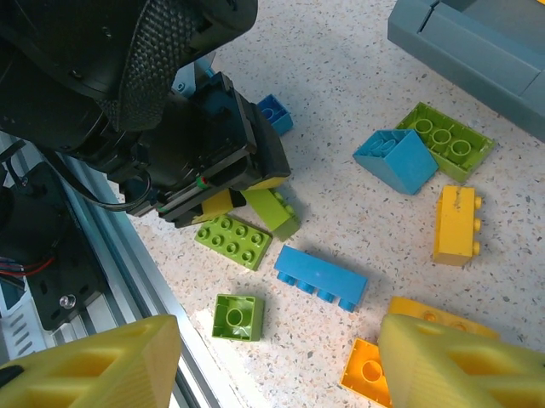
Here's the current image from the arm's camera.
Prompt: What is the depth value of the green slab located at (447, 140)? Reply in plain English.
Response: Seen from the camera, the green slab located at (447, 140) lies at a depth of 25 cm.

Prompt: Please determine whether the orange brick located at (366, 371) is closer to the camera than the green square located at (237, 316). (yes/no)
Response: yes

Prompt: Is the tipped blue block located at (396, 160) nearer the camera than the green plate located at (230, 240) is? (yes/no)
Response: yes

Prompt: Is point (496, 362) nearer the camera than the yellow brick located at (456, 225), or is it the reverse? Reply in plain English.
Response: In the depth comparison of point (496, 362) and the yellow brick located at (456, 225), the closer one is point (496, 362).

